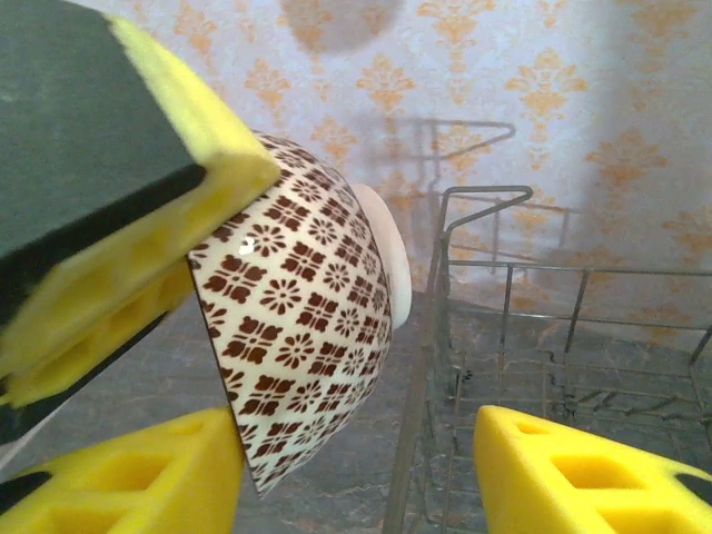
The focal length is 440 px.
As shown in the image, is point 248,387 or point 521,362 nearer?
point 248,387

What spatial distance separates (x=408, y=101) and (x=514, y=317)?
0.289 meters

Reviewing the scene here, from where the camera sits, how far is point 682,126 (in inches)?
12.87

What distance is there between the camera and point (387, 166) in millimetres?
477

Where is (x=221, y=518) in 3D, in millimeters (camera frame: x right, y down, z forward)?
(-25, 47, 78)

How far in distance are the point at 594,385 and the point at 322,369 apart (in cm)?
45.3

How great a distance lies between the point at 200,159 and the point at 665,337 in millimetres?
543

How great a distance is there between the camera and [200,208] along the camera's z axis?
73 mm

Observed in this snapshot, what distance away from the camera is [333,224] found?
0.104 meters

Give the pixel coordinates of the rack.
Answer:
(501,312)

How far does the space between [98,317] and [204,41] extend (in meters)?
0.491

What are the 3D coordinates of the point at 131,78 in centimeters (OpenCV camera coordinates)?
(-3.4, -2.8, 6.5)

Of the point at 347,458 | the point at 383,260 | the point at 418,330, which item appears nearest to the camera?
the point at 383,260

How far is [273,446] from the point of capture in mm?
94

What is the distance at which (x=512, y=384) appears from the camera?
47.3cm

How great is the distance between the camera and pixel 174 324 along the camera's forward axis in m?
0.635

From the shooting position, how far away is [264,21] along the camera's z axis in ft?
1.383

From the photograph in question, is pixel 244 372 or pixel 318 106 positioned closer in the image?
pixel 244 372
